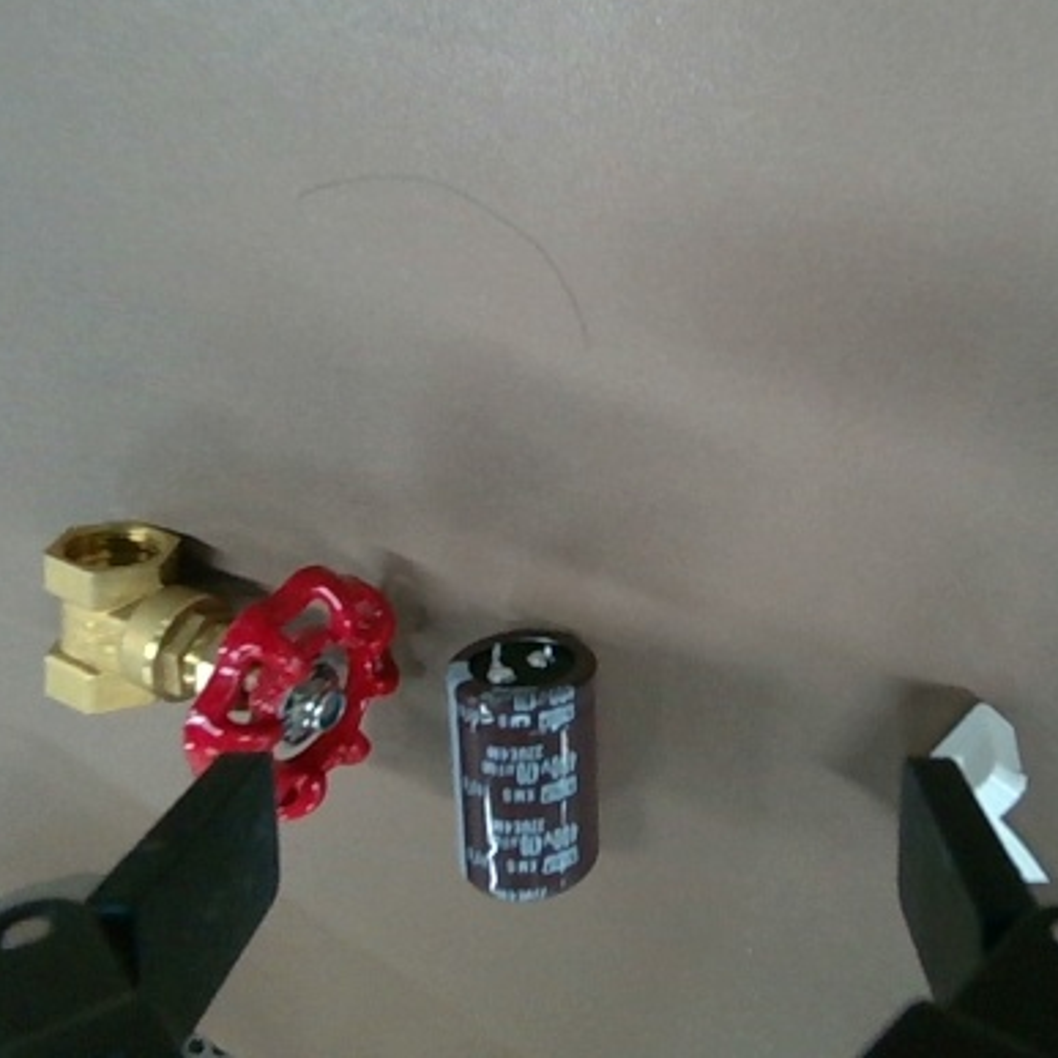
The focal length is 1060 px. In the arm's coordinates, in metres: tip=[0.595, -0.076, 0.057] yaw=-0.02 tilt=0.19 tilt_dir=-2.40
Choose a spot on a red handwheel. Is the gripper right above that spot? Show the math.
Red handwheel: at (222, 662)
Spot straight below the gripper: (645, 644)
Gap right in the image ≈ -0.070 m
Gap up in the image ≈ 0.013 m
Image right, in the arm's axes = (cos(yaw), sin(yaw)) = (cos(-0.02), sin(-0.02)) = (1.000, -0.020)
Image up, in the arm's axes = (-sin(yaw), cos(yaw)) = (0.020, 1.000)
Move = gap right · image right + gap up · image up = -0.070 · (1.000, -0.020) + 0.013 · (0.020, 1.000) = (-0.070, 0.014) m
New position = tip + move = (0.595, -0.076) + (-0.070, 0.014) = (0.525, -0.062) m
Distance to move = √((-0.070)² + 0.014²) = 0.071 m
Lined up (within 0.02 m)? 0.071 ≥ 0.02, so no
